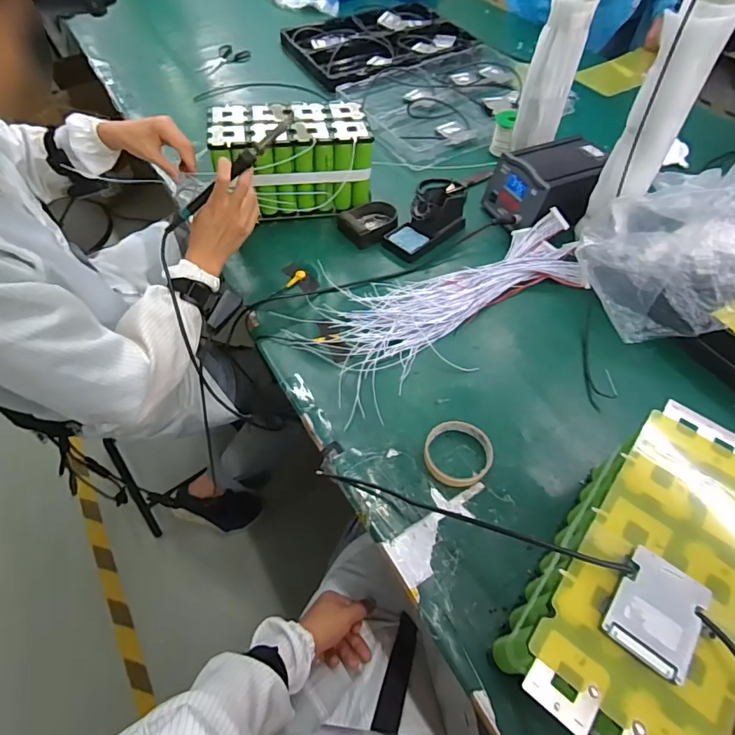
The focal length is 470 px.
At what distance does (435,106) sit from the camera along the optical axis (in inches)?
41.99

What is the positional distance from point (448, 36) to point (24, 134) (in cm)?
106.7

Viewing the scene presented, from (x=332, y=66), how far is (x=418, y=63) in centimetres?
21.8

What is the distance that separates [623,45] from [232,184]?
4.007 feet

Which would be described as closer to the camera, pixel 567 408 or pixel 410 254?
pixel 567 408

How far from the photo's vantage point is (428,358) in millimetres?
678

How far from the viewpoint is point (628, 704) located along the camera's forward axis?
34.1cm

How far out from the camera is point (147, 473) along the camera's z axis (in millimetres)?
1248

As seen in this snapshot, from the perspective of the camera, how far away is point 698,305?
24.78 inches

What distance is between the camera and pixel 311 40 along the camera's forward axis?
1.273 meters

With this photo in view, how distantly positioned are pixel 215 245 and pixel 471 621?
579mm

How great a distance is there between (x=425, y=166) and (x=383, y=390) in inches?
21.41

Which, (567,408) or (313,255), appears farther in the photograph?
(313,255)

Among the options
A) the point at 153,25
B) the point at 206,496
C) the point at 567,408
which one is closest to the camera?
the point at 567,408

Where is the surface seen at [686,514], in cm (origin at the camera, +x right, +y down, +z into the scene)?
(28.2, 13.0, 41.5)

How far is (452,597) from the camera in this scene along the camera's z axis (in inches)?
19.87

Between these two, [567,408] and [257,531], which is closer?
[567,408]

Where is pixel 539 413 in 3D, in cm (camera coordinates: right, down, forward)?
(23.5, 6.3, 64.1)

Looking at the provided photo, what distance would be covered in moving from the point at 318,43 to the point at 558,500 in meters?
1.298

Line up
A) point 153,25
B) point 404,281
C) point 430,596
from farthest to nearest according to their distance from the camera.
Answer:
point 153,25 → point 404,281 → point 430,596

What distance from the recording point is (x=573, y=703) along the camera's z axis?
1.114 feet

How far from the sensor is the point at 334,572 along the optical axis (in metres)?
0.720

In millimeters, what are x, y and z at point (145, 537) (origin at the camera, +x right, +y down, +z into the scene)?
(-572, 438, 1204)
